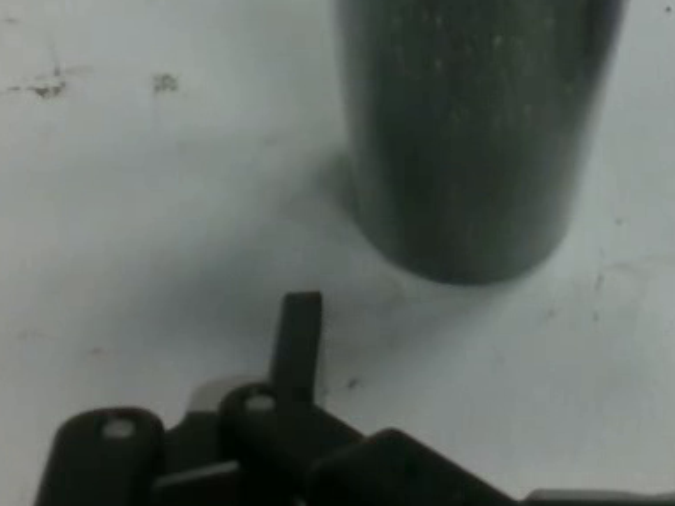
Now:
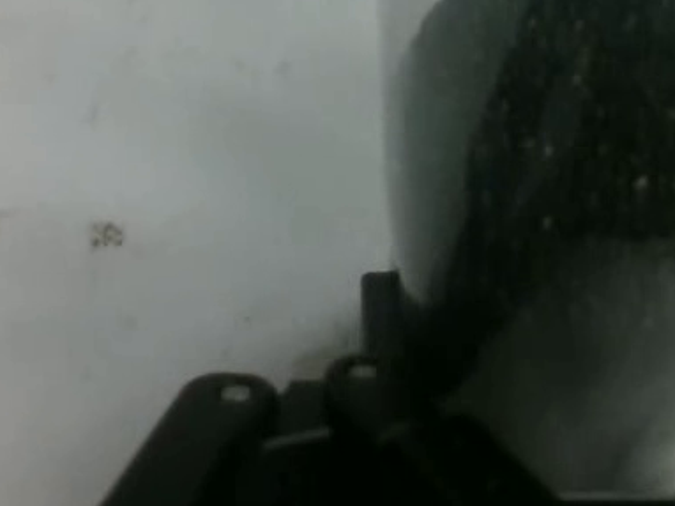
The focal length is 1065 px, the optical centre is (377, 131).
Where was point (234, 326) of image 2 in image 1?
[256, 148]
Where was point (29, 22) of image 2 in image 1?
out of view
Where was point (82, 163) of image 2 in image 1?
[144, 31]
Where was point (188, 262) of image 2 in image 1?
[223, 104]
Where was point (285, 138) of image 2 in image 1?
[295, 13]
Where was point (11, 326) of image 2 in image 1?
[98, 147]
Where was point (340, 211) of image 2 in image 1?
[335, 67]
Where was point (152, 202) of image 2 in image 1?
[197, 60]
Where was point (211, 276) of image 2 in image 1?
[240, 114]
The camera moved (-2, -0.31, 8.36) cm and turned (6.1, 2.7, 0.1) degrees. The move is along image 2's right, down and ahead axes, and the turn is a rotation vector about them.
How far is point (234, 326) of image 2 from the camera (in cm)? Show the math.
In image 1: (256, 148)
Lens distortion: small
With the camera's turn undone = (256, 148) rotated by (-6.1, -2.7, -0.1) degrees = (204, 263)
Parallax in y = 263 − 326 = -63 px
Pixels from centre = 263 − 131 = 132 px
Depth = (focal length × move down − pixels from centre × move ahead) / parallax = (1065 × (-0.31) − 132 × 8.36) / (-63) = (-330.15 − 1103.52) / (-63) = -1433.67 / (-63) = 22.8 cm
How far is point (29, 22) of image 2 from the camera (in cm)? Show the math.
In image 1: out of view, so can't triangulate
Depth by eye ≈ 28.5 cm
